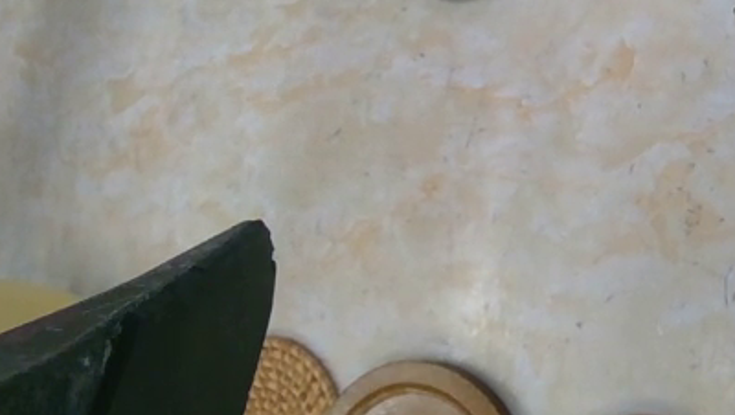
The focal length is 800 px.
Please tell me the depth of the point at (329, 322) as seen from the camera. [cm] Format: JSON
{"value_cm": 42.8}
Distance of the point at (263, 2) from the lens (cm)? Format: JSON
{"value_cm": 50.4}
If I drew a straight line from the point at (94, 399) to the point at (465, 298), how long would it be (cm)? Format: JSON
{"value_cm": 29.6}
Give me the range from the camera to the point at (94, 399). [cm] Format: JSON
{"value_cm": 9.6}
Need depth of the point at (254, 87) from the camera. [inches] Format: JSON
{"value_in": 19.5}
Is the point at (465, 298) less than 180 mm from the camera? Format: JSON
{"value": false}
